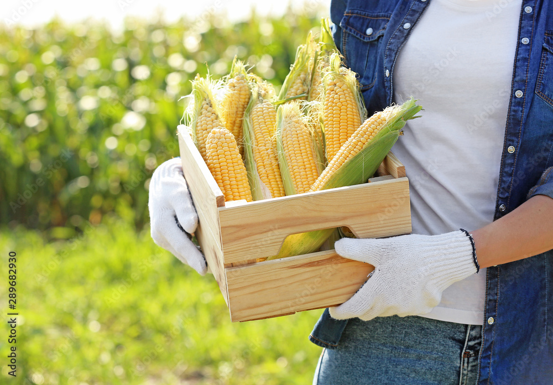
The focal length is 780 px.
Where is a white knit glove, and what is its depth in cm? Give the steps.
Position in the image: (405, 273)
Endpoints: (330, 308), (471, 251)
Size in the image = √((471 - 330)² + (308 - 251)²) = 152 px
True size ≈ 21.3 cm
Depth = focal length × true size / size in the image = 780 × 21.3 / 152 = 109.3 cm
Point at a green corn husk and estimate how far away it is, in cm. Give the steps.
Position in the image: (354, 175)
Endpoints: (274, 259), (414, 99)
Size in the image = √((414 - 274)² + (259 - 99)²) = 213 px
True size ≈ 29.9 cm
Depth = focal length × true size / size in the image = 780 × 29.9 / 213 = 109.5 cm
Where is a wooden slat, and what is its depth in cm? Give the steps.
Position in the image: (313, 216)
Endpoints: (222, 234), (407, 201)
Size in the image = √((407 - 222)² + (234 - 201)²) = 188 px
True size ≈ 25.6 cm
Depth = focal length × true size / size in the image = 780 × 25.6 / 188 = 106.2 cm
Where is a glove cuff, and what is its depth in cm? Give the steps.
Position in the image: (453, 257)
Endpoints: (452, 282), (453, 231)
Size in the image = √((453 - 452)² + (282 - 231)²) = 51 px
True size ≈ 7.2 cm
Depth = focal length × true size / size in the image = 780 × 7.2 / 51 = 110.1 cm
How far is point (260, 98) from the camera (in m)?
1.282
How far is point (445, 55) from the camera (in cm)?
115.1
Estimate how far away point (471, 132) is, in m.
1.171
